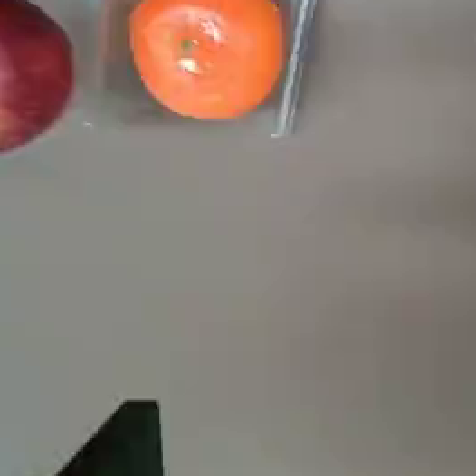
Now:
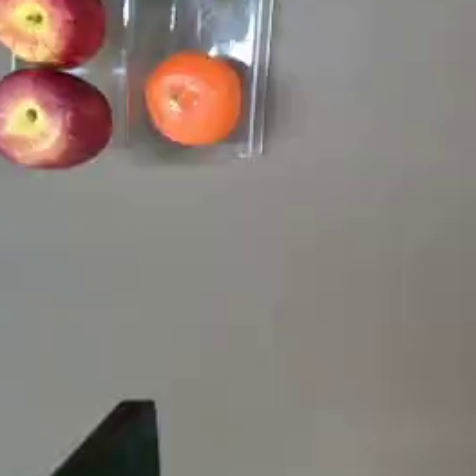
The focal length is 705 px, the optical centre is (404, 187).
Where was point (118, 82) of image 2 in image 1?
[89, 9]
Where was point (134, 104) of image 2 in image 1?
[114, 47]
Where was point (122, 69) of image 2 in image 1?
out of view
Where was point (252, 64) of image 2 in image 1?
out of view
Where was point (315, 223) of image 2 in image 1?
[364, 236]
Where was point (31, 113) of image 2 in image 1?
out of view
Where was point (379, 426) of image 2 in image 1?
out of view
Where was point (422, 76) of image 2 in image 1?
out of view
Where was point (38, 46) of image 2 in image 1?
out of view
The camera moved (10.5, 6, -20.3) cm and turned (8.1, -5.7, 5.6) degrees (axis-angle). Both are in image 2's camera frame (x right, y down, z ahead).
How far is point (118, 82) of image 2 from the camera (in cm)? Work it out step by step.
Match in image 1: (89, 9)
Lens distortion: small
Corrected for the turn = (89, 9) rotated by (-8.1, 5.7, -5.6) degrees = (166, 143)
Disparity in y = 143 − 82 = 61 px
Pixels from centre = 143 − 187 = -44 px
Depth = (focal length × move down − pixels from centre × move ahead) ÷ disparity = (705 × 6 − (-44) × (-20.3)) ÷ 61 = (4230 − 893.2) ÷ 61 = 3336.8 ÷ 61 = 54.7 cm
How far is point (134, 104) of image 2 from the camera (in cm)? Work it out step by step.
Match in image 1: (114, 47)
Lens distortion: small
Corrected for the turn = (114, 47) rotated by (-8.1, 5.7, -5.6) degrees = (190, 175)
Disparity in y = 175 − 104 = 71 px
Pixels from centre = 175 − 187 = -12 px
Depth = (focal length × move down − pixels from centre × move ahead) ÷ disparity = (705 × 6 − (-12) × (-20.3)) ÷ 71 = (4230 − 243.6) ÷ 71 = 3986.4 ÷ 71 = 56.1 cm
